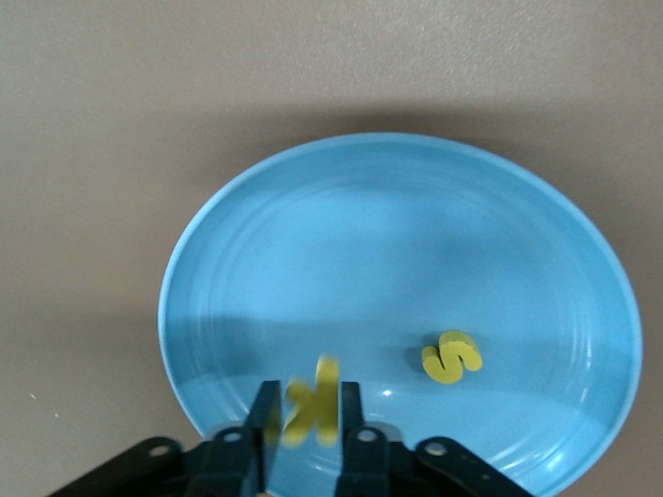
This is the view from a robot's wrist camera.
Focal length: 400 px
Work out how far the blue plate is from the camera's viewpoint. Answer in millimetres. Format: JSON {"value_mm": 168}
